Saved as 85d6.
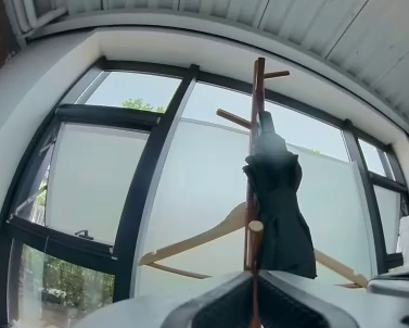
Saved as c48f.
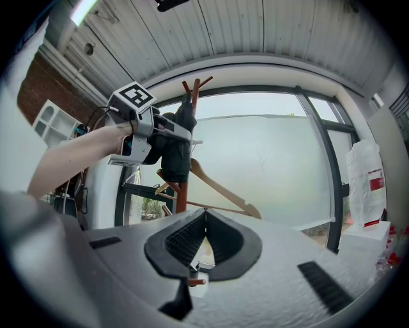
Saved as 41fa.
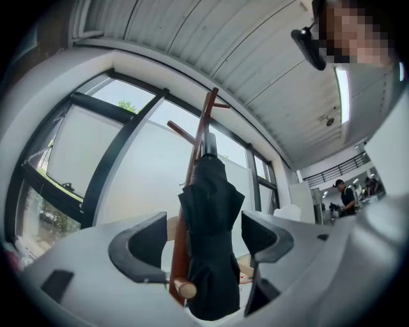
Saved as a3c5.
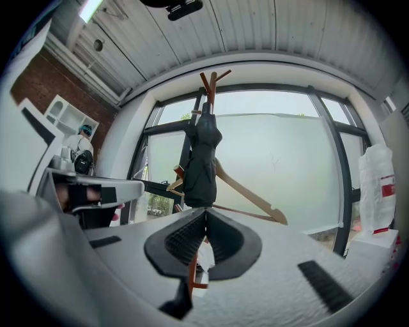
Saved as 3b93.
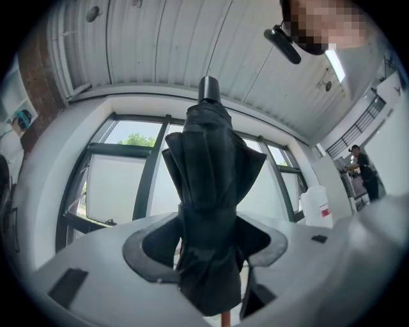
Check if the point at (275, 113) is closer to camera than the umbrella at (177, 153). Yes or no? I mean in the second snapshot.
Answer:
no
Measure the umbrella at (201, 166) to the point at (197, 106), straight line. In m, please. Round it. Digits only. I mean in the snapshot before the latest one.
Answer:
1.19
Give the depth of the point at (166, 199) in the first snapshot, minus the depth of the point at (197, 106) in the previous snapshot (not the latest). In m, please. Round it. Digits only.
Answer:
-0.23
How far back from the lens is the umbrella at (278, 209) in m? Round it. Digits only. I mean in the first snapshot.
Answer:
0.19
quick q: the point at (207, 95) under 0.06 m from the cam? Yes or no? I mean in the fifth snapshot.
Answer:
no
